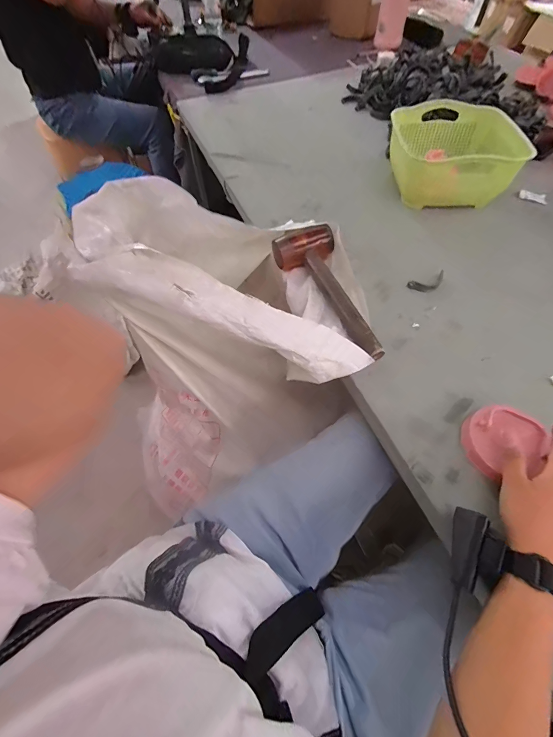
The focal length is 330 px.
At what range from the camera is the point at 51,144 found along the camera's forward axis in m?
1.542

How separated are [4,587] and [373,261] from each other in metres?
0.595

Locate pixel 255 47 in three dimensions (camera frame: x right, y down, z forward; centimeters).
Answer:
(-7.5, -112.0, 114.9)

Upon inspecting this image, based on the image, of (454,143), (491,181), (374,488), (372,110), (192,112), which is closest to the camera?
(374,488)

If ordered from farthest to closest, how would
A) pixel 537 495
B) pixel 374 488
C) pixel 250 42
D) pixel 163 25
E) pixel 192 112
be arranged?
pixel 163 25
pixel 250 42
pixel 192 112
pixel 374 488
pixel 537 495

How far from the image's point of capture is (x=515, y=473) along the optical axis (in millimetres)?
348

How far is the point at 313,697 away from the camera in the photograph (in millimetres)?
292

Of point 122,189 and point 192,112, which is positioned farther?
point 192,112

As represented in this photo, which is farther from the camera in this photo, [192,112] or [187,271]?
[192,112]

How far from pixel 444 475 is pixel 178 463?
527 millimetres

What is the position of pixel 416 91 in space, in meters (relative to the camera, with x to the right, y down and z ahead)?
(0.361, -0.714, 0.847)

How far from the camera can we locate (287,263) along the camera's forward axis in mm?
571

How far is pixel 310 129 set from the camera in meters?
0.899

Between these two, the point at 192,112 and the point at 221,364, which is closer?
the point at 221,364

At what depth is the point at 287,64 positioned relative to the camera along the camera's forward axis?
3.814 feet

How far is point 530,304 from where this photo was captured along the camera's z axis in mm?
513

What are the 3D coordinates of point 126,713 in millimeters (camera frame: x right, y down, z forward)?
(-70, 160, 153)

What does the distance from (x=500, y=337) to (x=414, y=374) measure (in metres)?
0.147

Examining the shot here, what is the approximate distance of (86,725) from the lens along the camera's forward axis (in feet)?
0.466

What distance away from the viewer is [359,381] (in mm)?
463

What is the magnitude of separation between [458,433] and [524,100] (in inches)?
34.54

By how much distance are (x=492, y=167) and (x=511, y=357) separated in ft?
1.199

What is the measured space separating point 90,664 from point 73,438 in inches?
4.30
